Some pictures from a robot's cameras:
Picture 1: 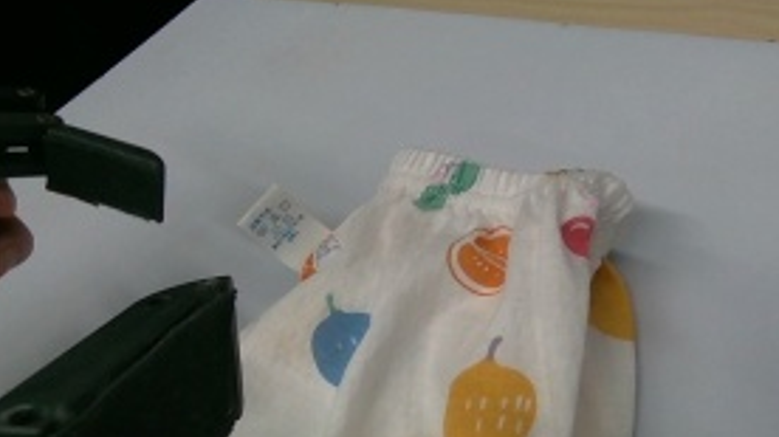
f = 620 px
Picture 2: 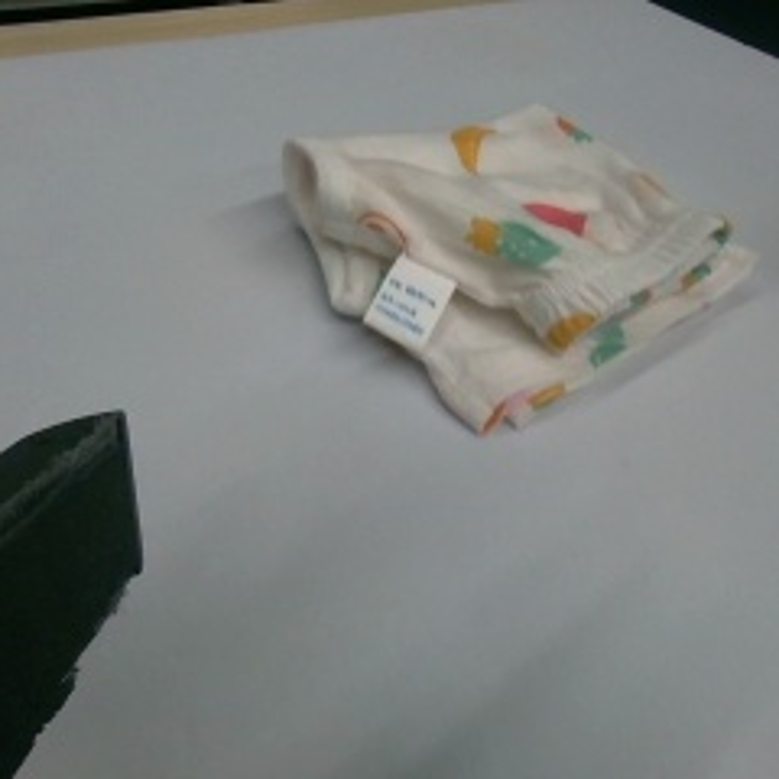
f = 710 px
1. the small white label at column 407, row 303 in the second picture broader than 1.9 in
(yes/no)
No
